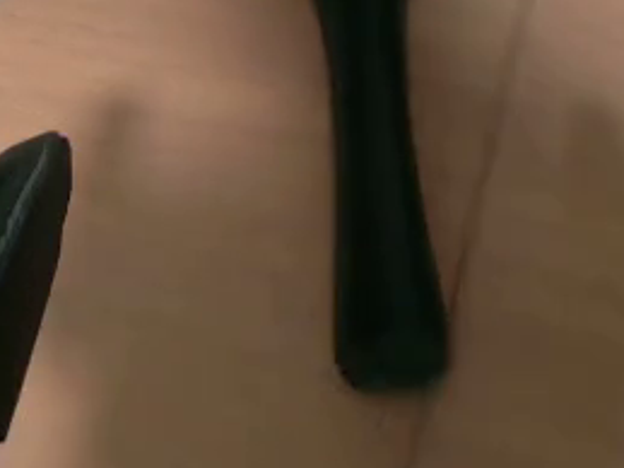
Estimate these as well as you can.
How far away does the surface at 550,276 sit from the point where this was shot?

Approximately 16.7 cm

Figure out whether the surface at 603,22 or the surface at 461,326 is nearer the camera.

The surface at 461,326

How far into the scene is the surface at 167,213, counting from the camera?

Approximately 17.1 cm

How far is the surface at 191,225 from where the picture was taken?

Approximately 17.0 cm

